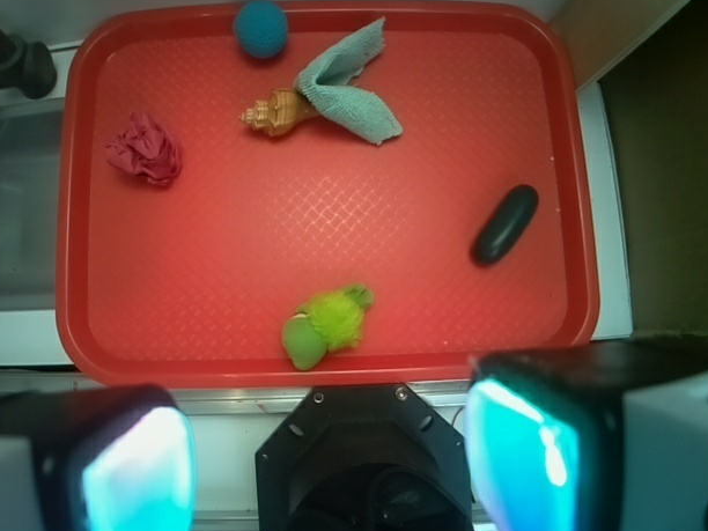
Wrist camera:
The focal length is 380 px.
(1) does the tray located at (214, 340) sit further than 50cm away from the lens
Write "skip" for anything that's not in the picture.
Solution: No.
(2) For this image, determine the depth of the spot at pixel (399, 386). Roughly is fine.
Solution: Roughly 26cm.
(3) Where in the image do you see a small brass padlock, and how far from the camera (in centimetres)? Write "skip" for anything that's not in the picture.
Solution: skip
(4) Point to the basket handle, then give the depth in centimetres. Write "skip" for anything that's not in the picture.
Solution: skip
(5) Compute the depth of the spot at pixel (238, 124) in camera coordinates. Roughly is fine.
Solution: 29cm from the camera.
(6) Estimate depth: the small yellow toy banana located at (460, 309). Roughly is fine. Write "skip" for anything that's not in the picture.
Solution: skip
